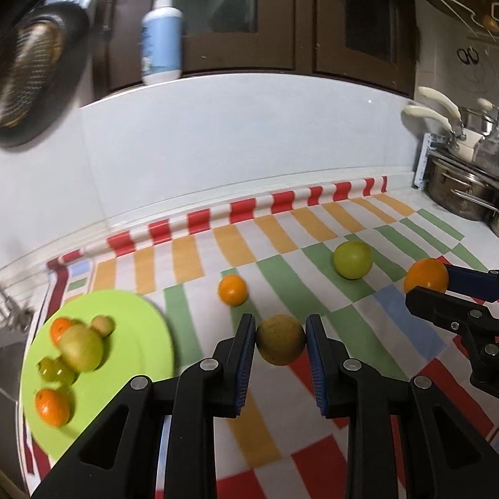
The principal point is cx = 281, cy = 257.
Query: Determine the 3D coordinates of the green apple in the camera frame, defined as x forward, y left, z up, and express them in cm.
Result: 26.9, -8.6, 0.2
